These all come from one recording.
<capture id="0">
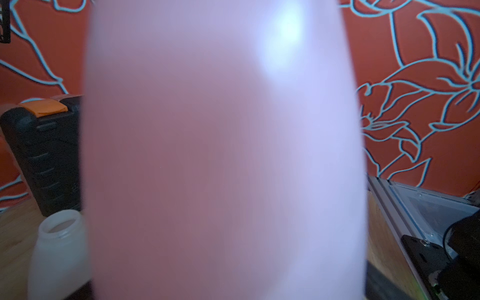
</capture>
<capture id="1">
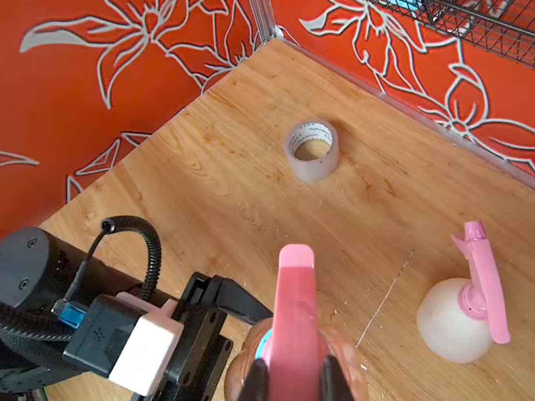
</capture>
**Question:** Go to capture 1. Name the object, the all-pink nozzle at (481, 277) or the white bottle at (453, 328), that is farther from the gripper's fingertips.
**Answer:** the white bottle

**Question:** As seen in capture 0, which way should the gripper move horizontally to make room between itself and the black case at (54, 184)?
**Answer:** right

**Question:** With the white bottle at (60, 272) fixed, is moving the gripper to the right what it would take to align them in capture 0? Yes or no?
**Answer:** no

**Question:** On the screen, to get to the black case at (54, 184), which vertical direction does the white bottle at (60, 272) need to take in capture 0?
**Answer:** up

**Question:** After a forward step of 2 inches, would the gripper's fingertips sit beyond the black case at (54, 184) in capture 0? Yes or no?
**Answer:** no

